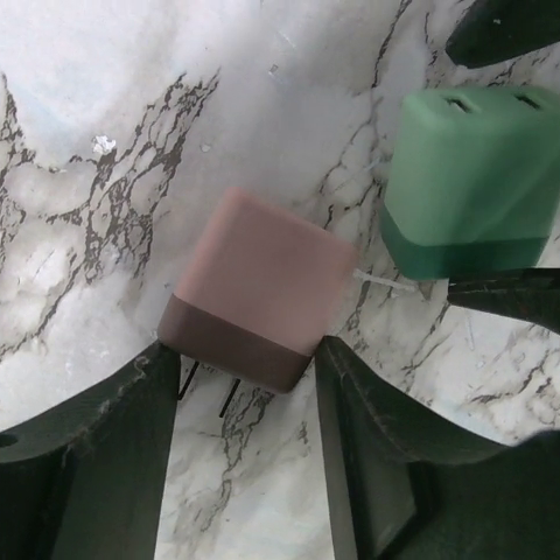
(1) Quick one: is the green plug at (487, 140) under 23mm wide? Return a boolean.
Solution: False
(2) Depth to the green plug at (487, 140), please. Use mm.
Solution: 116mm
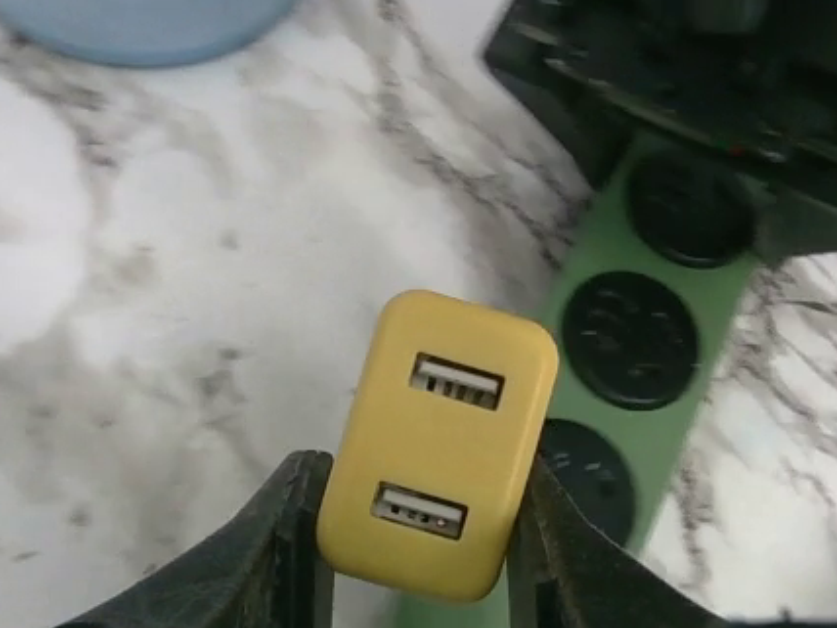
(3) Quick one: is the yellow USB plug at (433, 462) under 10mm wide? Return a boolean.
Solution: False
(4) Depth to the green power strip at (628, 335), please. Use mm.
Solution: 210mm
